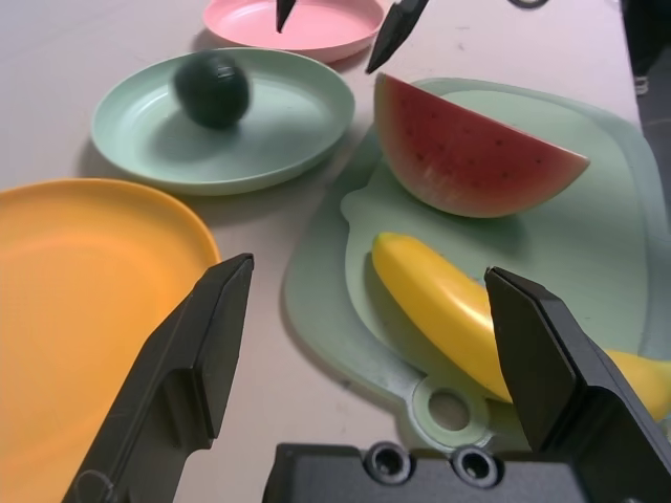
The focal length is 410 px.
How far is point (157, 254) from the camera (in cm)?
24.3
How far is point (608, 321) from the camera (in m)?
0.218
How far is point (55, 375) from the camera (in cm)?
19.8
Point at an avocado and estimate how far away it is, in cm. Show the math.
Location: (213, 90)
Opposite edges: (187, 115), (238, 65)
Apparent size = √((238 - 187)² + (115 - 65)²) = 71 px
True size ≈ 5.3 cm
Distance from the camera = focal length · true size / apparent size = 410 · 5.3 / 71 = 30.6 cm
